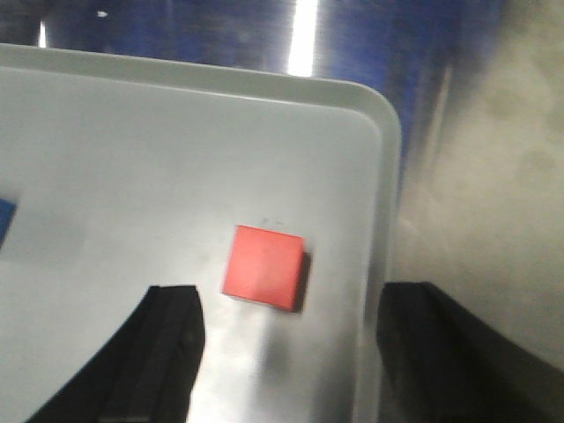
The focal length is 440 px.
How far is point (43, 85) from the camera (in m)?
0.293
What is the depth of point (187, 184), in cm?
26.7
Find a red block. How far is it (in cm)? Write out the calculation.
Location: (265, 262)
Edges: (230, 259), (299, 275)
Apparent size = sqrt((299 - 230)**2 + (275 - 259)**2) = 71 px
Actual size ~ 3.4 cm
Distance from the camera = focal length * actual size / apparent size = 440 * 3.4 / 71 = 21.1 cm
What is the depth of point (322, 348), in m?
0.233
